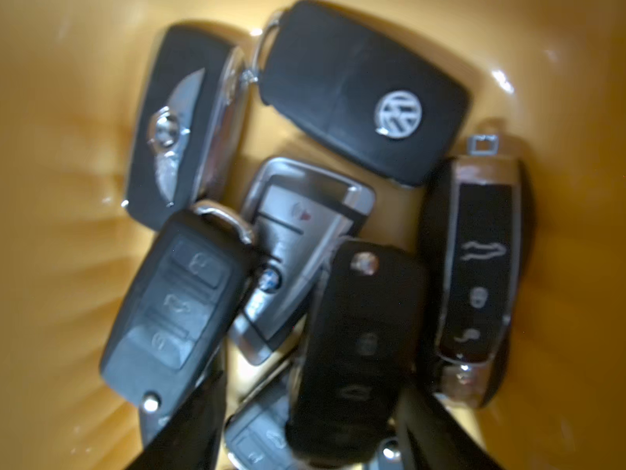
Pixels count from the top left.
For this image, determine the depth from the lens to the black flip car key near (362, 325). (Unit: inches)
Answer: approximately 3.1 inches
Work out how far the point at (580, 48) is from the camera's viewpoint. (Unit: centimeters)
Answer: approximately 6.8 centimeters
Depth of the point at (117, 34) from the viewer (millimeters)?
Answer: approximately 81 millimeters
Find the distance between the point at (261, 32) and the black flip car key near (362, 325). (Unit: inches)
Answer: approximately 3.8 inches
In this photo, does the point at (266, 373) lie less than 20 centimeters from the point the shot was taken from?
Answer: yes
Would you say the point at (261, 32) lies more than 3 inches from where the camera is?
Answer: yes
